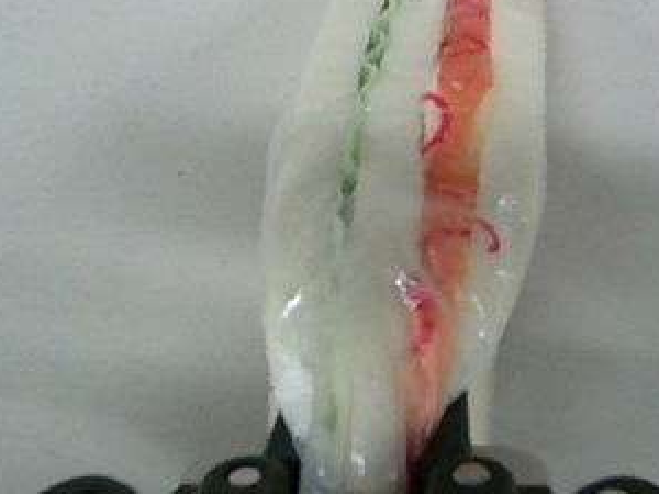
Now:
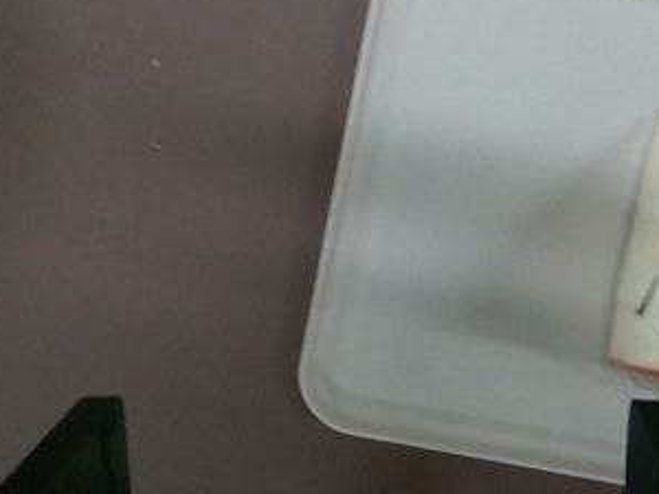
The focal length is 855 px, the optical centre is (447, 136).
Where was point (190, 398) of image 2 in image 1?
out of view
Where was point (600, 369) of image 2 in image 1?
hidden
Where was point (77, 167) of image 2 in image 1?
out of view
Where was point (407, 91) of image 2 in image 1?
out of view
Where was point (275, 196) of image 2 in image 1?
out of view
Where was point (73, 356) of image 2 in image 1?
out of view
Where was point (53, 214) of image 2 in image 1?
out of view
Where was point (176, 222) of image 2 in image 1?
out of view
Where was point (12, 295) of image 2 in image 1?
out of view
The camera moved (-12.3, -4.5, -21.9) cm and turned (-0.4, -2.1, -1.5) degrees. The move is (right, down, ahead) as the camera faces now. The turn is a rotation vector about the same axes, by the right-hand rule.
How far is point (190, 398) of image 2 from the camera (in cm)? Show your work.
Same point in image 1: out of view, so can't triangulate
Depth ≈ 46.3 cm
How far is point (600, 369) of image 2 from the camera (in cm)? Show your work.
Same point in image 1: hidden, so can't triangulate
Depth ≈ 46.2 cm
